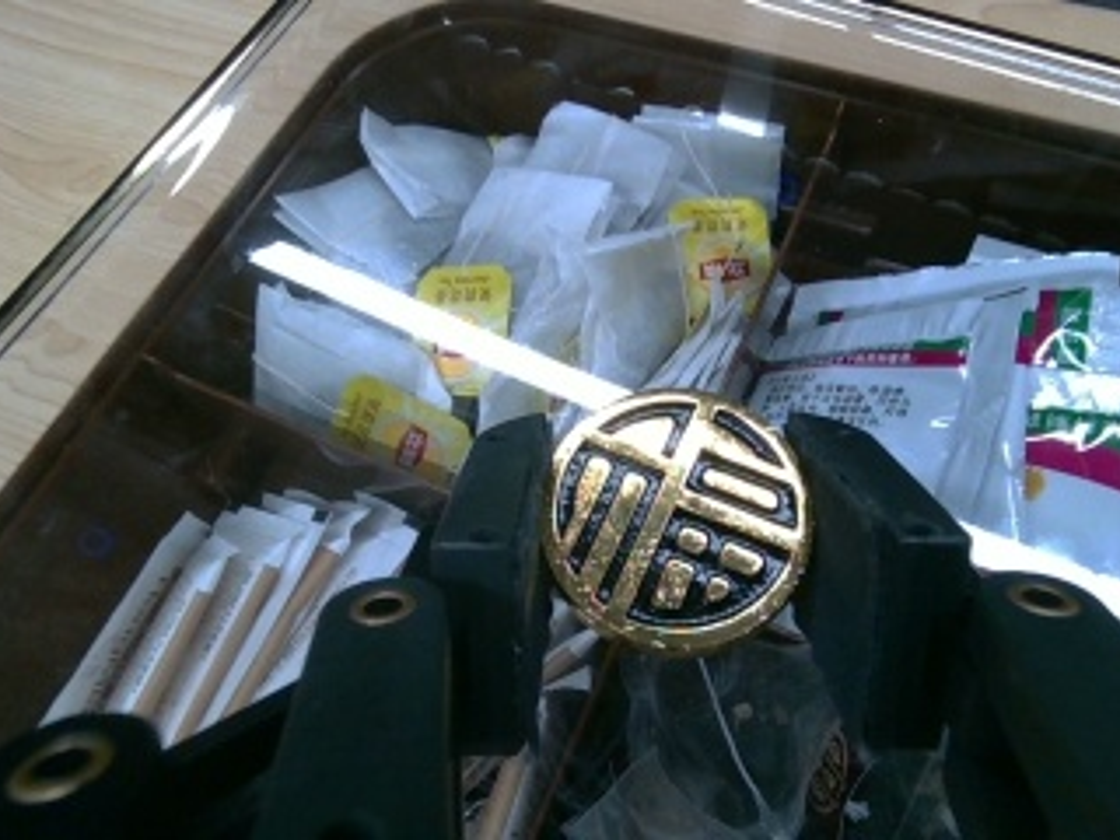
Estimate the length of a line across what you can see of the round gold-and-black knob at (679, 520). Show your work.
Real size ~ 3.0 cm
Edge pixels: (679, 393), (679, 652)
Size in the image = 652 - 393 = 259 px
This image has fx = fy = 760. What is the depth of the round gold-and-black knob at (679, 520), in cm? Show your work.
Distance = focal length * real size / size in the image = 760 * 3.0 / 259 = 8.8 cm
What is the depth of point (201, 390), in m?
0.171
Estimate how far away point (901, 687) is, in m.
0.073
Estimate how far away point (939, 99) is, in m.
0.175
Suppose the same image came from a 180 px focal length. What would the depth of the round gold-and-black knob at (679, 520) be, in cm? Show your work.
Distance = focal length * real size / size in the image = 180 * 3.0 / 259 = 2.1 cm
